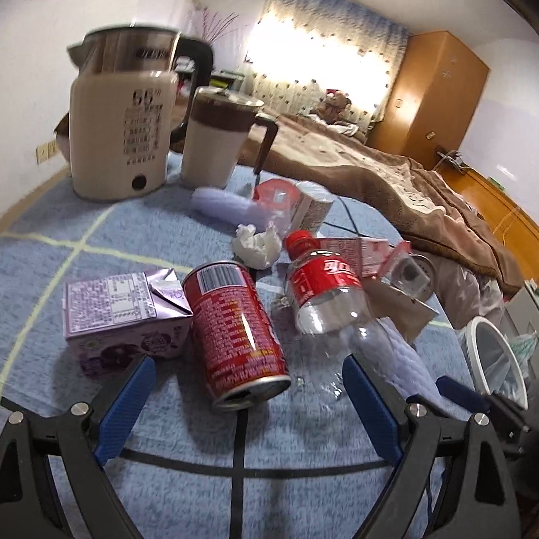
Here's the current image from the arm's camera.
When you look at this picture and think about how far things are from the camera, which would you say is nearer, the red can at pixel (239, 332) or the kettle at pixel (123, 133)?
The red can.
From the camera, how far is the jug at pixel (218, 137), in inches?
10.8 in.
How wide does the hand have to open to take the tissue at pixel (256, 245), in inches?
1.8 in.
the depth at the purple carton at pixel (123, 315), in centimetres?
11.6 cm.
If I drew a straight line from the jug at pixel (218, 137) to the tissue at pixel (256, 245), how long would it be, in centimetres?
16.0 cm.
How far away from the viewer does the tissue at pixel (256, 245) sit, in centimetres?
22.3 cm.
